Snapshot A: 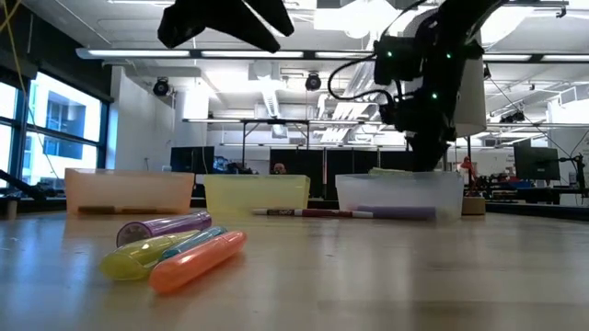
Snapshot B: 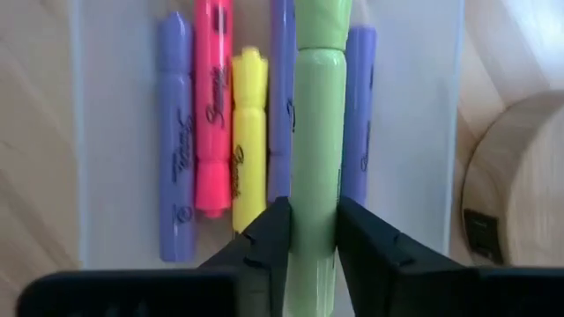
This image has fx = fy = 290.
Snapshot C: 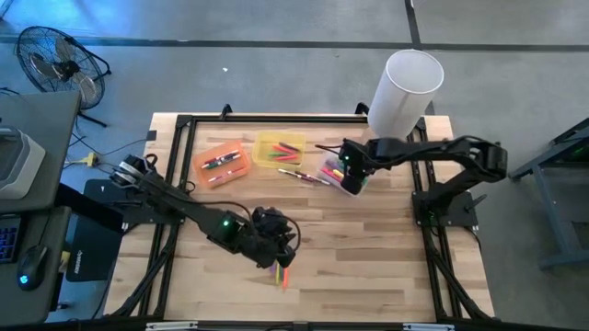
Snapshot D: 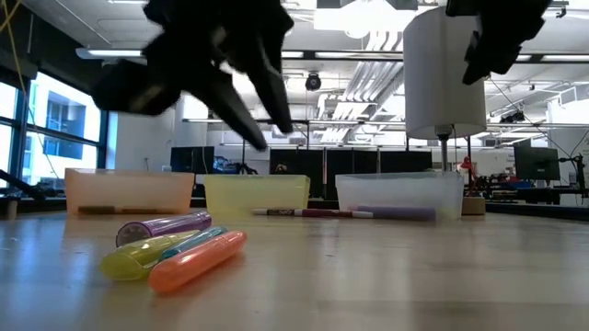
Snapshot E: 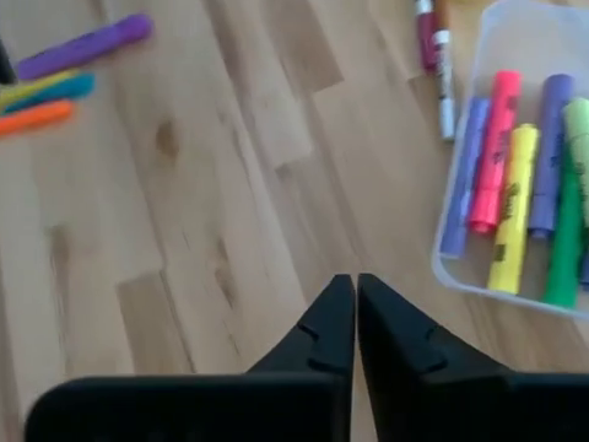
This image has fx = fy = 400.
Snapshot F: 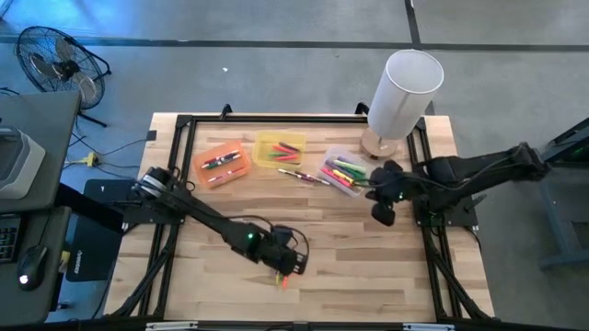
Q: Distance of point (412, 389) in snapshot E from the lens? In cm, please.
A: 5.9
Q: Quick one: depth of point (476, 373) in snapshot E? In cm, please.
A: 5.6
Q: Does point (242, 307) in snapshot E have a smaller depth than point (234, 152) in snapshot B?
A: No.
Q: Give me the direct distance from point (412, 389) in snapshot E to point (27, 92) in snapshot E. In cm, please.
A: 40.7
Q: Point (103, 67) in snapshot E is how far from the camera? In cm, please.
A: 35.7
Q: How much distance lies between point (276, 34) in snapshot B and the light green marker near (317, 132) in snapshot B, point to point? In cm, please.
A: 7.5
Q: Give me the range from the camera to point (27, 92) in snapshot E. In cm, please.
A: 35.4
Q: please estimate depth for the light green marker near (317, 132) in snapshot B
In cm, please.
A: 8.7
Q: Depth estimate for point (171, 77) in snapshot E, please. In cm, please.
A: 34.3
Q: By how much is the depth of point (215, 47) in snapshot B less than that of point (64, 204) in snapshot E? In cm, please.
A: 19.6
